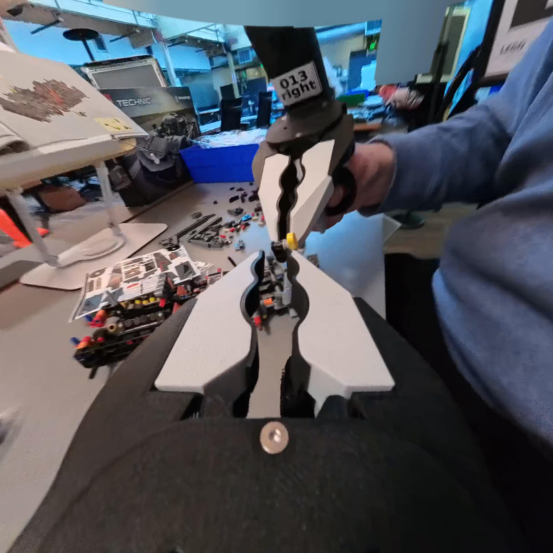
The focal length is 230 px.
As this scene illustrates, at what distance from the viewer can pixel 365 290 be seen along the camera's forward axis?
0.915 ft

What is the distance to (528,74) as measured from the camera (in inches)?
9.72

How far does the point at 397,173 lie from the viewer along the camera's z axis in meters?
0.27

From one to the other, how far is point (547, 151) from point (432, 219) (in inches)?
79.17

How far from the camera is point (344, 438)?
0.05 metres

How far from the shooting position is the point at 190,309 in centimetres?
8.9

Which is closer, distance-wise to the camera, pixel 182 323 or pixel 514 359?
pixel 182 323

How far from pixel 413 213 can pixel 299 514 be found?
7.215 feet

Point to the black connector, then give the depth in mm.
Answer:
(278, 249), 142 mm

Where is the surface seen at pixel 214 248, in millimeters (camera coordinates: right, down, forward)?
(-110, -50, 410)

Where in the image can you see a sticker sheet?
(134, 275)

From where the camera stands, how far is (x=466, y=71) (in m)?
1.52

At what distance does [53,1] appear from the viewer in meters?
4.47

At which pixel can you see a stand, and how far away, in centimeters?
(108, 196), 46.3 centimeters

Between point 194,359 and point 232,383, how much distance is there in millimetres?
13

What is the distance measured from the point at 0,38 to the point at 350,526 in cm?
793.9

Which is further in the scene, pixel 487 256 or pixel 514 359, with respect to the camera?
pixel 487 256

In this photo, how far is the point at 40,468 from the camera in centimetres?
17.3

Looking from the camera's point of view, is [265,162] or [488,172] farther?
[488,172]

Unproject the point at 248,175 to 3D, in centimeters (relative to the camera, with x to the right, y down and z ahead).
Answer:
(-8.3, -30.4, 69.6)
